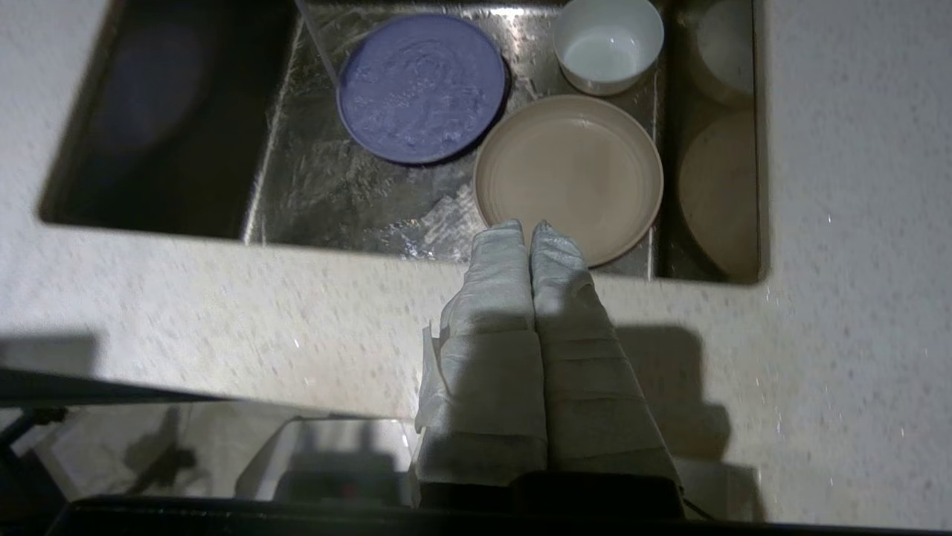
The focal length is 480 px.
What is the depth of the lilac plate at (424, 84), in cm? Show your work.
Real size ≈ 19.8 cm
Opposite edges: (363, 146), (480, 29)
Apparent size = √((480 - 363)² + (146 - 29)²) = 165 px
Depth = focal length · real size / apparent size = 480 · 19.8 / 165 = 57.6 cm
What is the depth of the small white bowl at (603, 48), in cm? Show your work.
Real size ≈ 11.8 cm
Opposite edges: (555, 48), (661, 48)
Apparent size = 661 - 555 = 106 px
Depth = focal length · real size / apparent size = 480 · 11.8 / 106 = 53.4 cm
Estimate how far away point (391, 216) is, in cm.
53.8
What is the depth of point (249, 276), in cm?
30.8
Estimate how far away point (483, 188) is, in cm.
51.9
